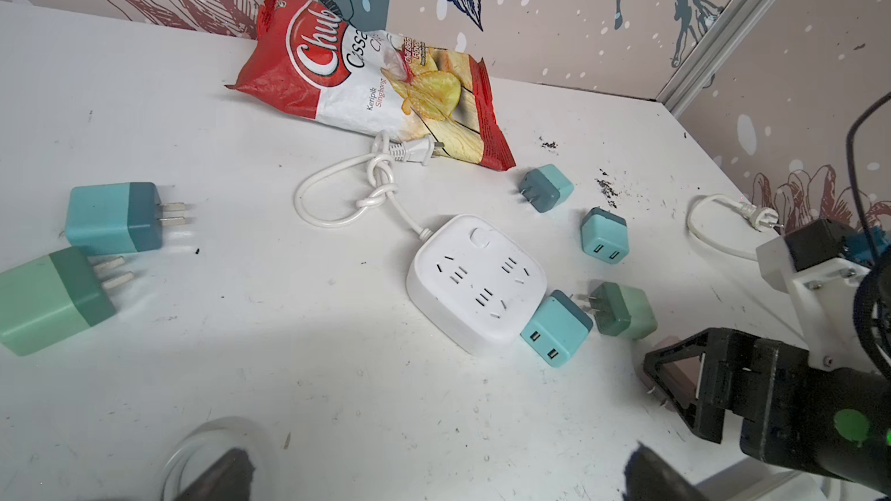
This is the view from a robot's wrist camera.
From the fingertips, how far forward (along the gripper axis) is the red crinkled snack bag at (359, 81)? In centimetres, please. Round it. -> 34
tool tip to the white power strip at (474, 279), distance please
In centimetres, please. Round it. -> 21
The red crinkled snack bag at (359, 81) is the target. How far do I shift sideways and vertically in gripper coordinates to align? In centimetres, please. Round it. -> left by 7 and up by 5
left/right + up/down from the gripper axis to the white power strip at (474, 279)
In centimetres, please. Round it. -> right by 3 and down by 7
